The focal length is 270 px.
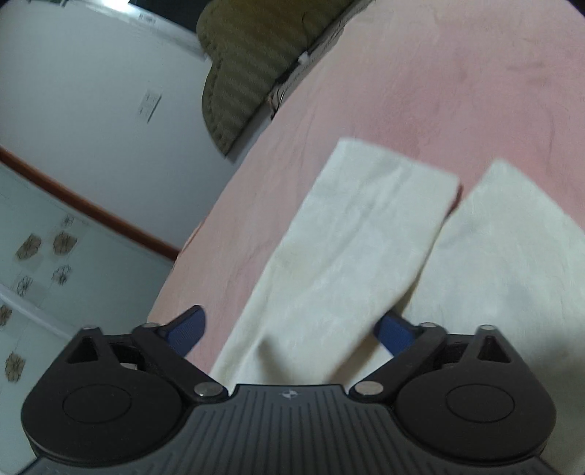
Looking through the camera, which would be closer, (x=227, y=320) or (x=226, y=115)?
(x=227, y=320)

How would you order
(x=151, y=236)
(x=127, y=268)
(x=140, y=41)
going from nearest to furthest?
(x=140, y=41) < (x=127, y=268) < (x=151, y=236)

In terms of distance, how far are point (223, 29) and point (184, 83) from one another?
1.210 ft

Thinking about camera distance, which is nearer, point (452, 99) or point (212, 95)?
point (452, 99)

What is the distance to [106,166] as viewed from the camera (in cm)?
135.5

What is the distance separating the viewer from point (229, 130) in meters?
1.34

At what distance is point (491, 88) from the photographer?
141 millimetres

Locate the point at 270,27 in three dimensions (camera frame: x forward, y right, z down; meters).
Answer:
(1.023, -0.121, -1.119)

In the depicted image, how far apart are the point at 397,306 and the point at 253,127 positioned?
4.767 feet

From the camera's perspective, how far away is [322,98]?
431 millimetres

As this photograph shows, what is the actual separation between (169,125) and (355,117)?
138.3cm

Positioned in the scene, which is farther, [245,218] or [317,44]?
[317,44]

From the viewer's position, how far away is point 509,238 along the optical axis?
10.5cm

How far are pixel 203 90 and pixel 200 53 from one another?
0.22m

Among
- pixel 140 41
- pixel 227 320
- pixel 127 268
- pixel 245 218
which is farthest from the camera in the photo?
pixel 127 268

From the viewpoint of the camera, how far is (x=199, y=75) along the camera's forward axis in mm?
1178

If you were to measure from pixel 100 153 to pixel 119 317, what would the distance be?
1010 millimetres

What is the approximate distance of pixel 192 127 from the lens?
1.34 metres

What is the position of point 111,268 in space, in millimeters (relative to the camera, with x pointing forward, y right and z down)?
(1334, -1077, 112)

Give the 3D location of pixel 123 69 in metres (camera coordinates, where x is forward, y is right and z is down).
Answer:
(1.052, -0.966, -1.021)

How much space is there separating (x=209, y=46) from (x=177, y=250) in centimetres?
130.7

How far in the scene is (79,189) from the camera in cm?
138.0

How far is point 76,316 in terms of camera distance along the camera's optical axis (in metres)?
0.97
